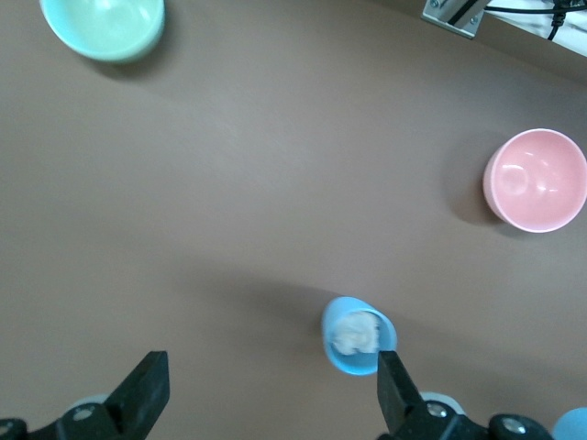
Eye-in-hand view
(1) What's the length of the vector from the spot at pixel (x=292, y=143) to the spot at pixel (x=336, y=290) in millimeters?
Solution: It's about 214 mm.
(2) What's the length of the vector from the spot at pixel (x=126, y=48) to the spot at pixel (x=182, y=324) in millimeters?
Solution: It's about 370 mm.
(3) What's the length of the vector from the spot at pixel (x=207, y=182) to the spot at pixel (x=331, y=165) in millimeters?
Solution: It's about 172 mm.
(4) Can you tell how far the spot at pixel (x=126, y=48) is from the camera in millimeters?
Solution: It's roughly 447 mm from the lens.
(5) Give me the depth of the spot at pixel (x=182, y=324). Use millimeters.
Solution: About 492 mm.
